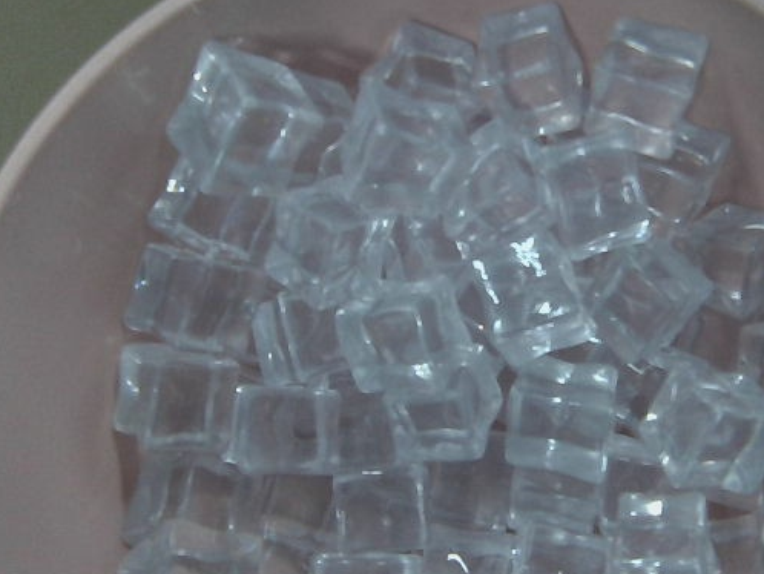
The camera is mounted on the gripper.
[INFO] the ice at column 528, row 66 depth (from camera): 16 cm.
